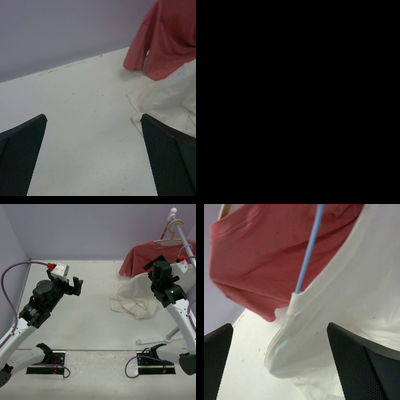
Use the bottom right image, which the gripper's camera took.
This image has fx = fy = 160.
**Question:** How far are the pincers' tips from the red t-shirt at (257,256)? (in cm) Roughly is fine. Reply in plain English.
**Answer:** Straight-line range from the fingertips to the red t-shirt at (257,256): 28 cm.

